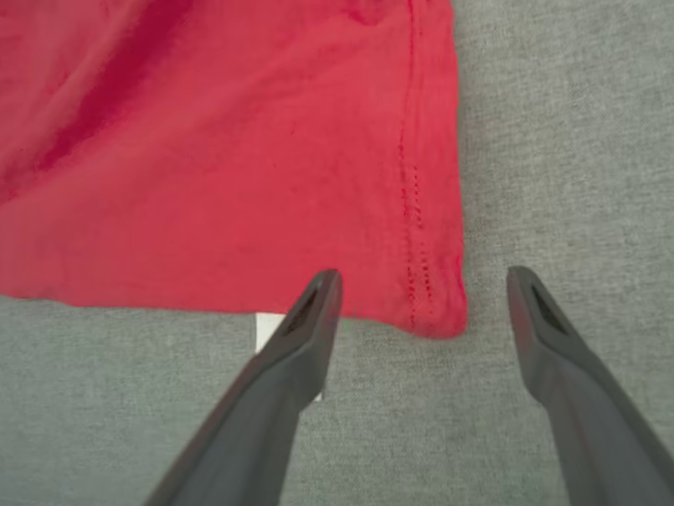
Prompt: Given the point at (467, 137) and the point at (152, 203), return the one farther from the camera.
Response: point at (152, 203)

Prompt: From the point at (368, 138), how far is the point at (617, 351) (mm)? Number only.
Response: 99

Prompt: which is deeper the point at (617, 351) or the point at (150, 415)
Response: point at (150, 415)

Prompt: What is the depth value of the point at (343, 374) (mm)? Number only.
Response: 141

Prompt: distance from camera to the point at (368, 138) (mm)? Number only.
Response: 134

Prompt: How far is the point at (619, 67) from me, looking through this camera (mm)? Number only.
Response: 115

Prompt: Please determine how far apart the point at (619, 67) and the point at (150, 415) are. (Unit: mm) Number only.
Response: 211

